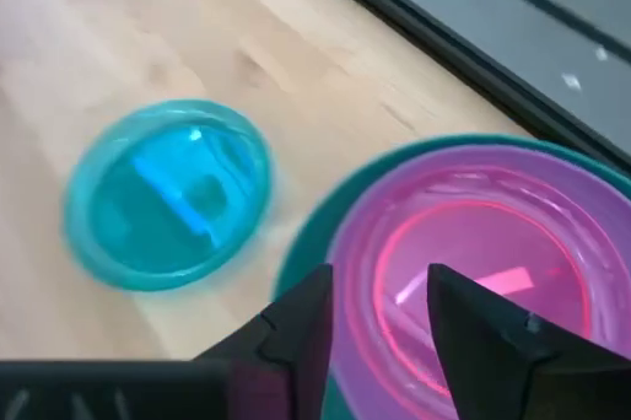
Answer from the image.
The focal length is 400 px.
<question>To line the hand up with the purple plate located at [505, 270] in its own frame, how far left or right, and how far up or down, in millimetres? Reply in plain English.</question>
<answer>To center the purple plate located at [505, 270] on the tool axis, the gripper moves 85 millimetres to the right and 57 millimetres down.</answer>
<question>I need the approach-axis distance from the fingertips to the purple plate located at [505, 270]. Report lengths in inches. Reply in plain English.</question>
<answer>The gripper's remaining advance to be level with the purple plate located at [505, 270] is 4.3 inches.</answer>
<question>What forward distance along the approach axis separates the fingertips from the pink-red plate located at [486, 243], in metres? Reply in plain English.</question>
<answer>Along the tool axis, the pink-red plate located at [486, 243] sits beyond the tool tip by 0.122 metres.</answer>
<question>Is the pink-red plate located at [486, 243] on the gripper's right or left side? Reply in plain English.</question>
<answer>With respect to the fingers, the pink-red plate located at [486, 243] is located on the right.</answer>
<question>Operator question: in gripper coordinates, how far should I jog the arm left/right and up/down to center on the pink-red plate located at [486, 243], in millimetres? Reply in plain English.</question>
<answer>To center the pink-red plate located at [486, 243] on the tool axis, the gripper moves 77 millimetres to the right and 46 millimetres down.</answer>
